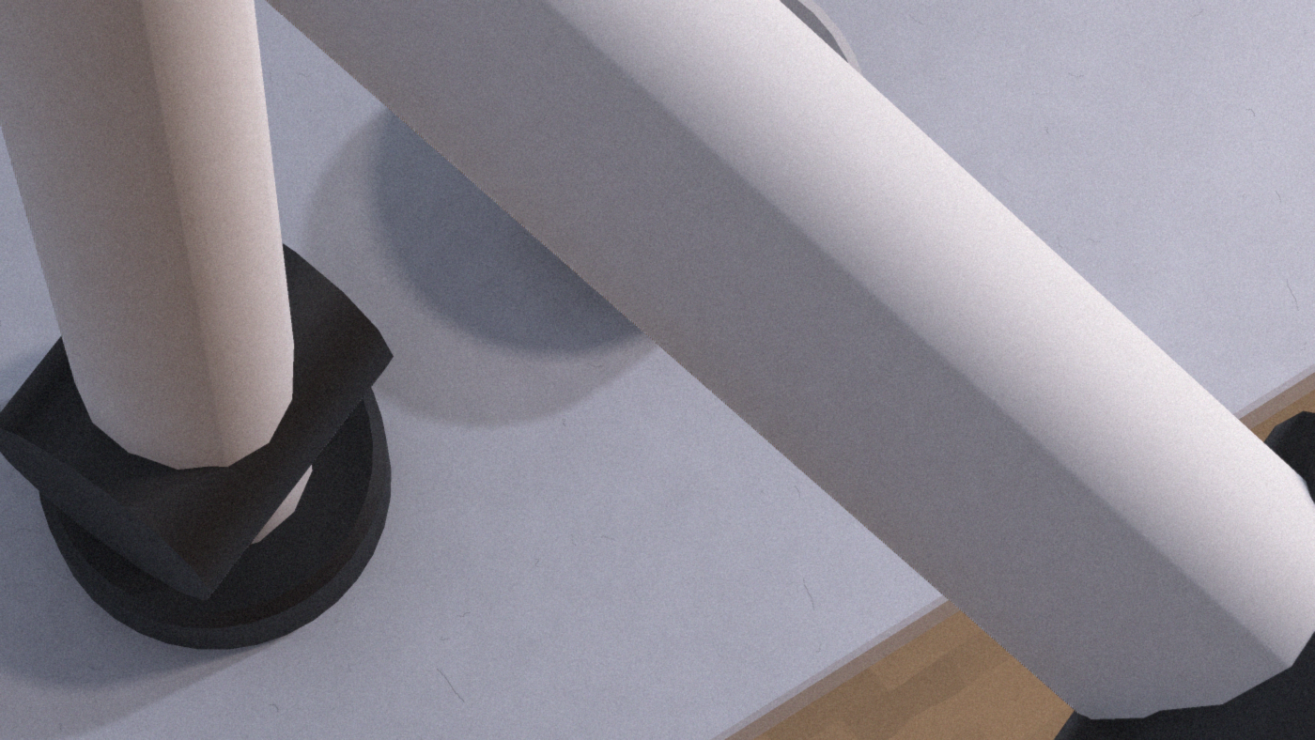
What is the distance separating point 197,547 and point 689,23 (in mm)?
531

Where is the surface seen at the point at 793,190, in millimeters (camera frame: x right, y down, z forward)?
(25, -33, 839)

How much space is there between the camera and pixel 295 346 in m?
1.339

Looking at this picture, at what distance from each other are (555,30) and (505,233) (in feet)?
2.177

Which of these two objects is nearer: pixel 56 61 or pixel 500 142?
pixel 500 142

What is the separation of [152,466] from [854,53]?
1.009 ft

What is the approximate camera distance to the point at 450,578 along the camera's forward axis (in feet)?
4.765

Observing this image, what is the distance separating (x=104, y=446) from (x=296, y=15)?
1.648 ft

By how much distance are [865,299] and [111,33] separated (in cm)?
21.0

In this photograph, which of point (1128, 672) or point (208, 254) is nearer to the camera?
point (1128, 672)

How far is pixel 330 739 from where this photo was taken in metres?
1.437

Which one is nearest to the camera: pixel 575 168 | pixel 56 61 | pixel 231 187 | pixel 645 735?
pixel 575 168

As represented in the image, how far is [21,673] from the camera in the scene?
144.3 cm

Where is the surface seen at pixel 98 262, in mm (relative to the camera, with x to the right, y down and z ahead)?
(-138, -27, 1138)

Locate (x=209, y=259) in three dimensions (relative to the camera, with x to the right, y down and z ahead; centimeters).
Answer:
(-11.1, -2.7, 114.8)

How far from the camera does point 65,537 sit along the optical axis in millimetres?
1421

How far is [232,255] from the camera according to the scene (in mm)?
1158

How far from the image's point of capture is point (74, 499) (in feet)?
4.471

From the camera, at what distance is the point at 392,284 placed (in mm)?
1482

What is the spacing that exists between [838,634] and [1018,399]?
59.8 centimetres

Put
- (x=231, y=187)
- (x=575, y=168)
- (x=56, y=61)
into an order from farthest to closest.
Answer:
(x=231, y=187) > (x=56, y=61) > (x=575, y=168)

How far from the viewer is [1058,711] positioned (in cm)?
210.2
